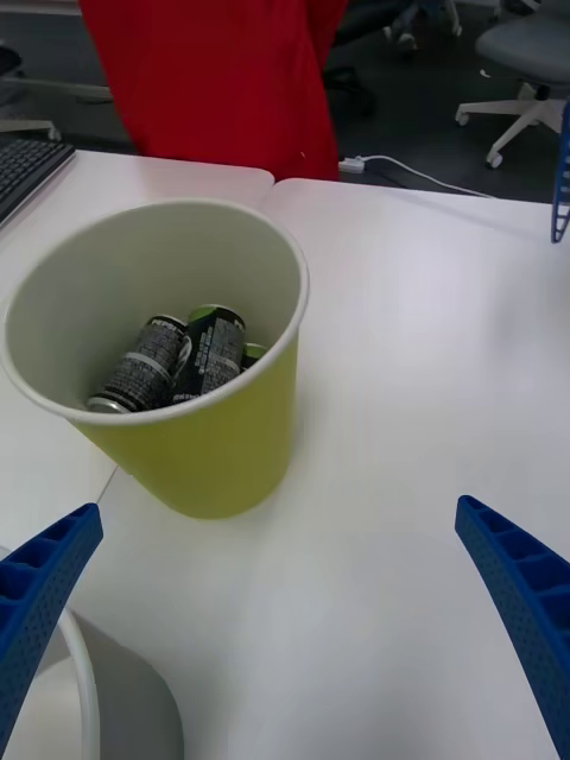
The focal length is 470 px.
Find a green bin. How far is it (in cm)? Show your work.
Location: (207, 457)
Edge pixels: (99, 446), (271, 225)
Size in pixels = sqrt((271 - 99)^2 + (446 - 225)^2) = 280 px
Real size: about 19.9 cm
Depth = focal length * real size / size in pixels = 470 * 19.9 / 280 = 33.4 cm
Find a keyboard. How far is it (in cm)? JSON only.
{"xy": [25, 168], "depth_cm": 85.6}
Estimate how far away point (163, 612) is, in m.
0.407
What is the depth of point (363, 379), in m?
0.531
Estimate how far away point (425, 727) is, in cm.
34.5
